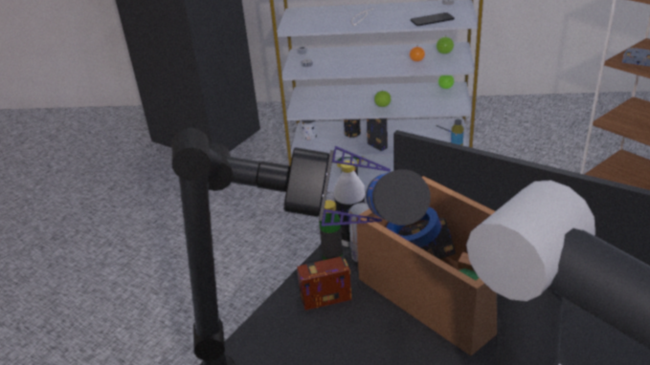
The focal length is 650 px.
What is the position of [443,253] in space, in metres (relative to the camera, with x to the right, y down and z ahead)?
(0.246, 0.148, 1.350)

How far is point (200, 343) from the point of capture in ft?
3.59

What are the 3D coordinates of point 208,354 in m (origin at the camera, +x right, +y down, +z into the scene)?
(-0.203, 0.300, 1.113)

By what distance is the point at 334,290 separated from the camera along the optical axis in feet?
4.34

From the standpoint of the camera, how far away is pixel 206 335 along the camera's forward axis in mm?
1099

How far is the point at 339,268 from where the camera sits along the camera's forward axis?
130.8 centimetres

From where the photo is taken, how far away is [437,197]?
138.4 centimetres

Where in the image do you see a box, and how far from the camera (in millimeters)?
[325,283], 1305 millimeters

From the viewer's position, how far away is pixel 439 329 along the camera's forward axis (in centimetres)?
124.7

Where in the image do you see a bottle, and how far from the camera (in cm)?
(398, 197), 88.5 cm

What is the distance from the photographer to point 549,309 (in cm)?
83.8

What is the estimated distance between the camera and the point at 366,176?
9.742ft

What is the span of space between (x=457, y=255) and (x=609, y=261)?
2.154ft

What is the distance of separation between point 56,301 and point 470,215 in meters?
1.75

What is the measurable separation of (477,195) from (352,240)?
424 mm
